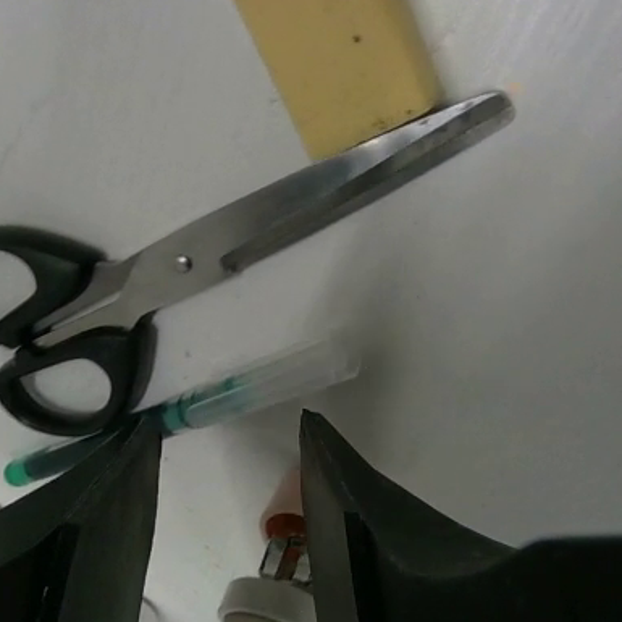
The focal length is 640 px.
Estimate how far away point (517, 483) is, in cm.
14.5
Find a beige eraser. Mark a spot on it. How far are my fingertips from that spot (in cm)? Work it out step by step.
Where the fingertips would meet: at (229, 428), depth: about 14.9 cm
Beige eraser: at (330, 21), depth: about 9.9 cm
Ahead = object depth - fingertip depth = 9.9 - 14.9 = -5.0 cm
Right of the fingertips: about 1.8 cm
Down from the fingertips: about -7.0 cm
Distance = sqrt(ahead^2 + right^2 + down^2) = sqrt((-5.0)^2 + 1.8^2 + (-7.0)^2) = 8.8 cm
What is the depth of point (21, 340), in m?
0.182
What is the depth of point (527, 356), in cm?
12.7
